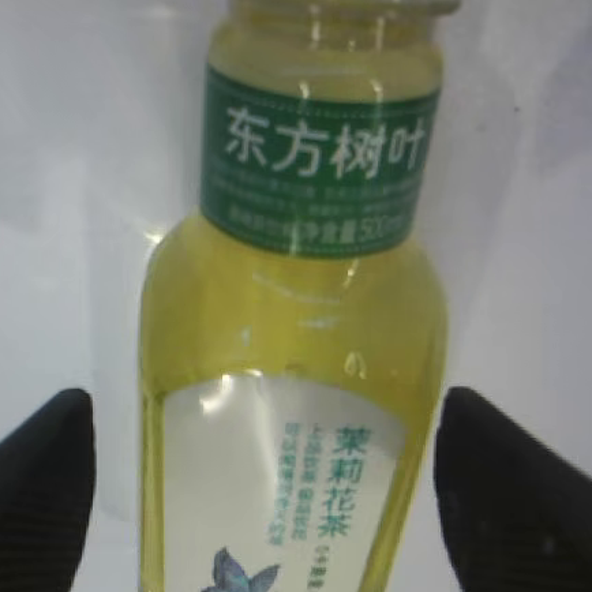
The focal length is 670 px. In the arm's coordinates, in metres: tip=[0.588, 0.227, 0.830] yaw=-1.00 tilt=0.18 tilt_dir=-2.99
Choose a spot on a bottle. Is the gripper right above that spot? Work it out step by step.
Bottle: pixel (293, 311)
Where the gripper would land: (265, 435)
Gap right in the picture ≈ 0.004 m
Gap up in the picture ≈ 0.025 m
Picture right, in the arm's axes = (cos(yaw), sin(yaw)) = (cos(-1.00), sin(-1.00)) = (0.540, -0.841)
Picture up, in the arm's axes = (-sin(yaw), cos(yaw)) = (0.841, 0.540)
Move = gap right * picture right + gap up * picture up = 0.004 * (0.540, -0.841) + 0.025 * (0.841, 0.540) = (0.023, 0.010) m
New position = tip + move = (0.588, 0.227) + (0.023, 0.010) = (0.611, 0.237) m
Length of the move = sqrt(0.023^2 + 0.010^2) = 0.025 m
Lined up (within 0.02 m)? 0.025 >= 0.02, so no
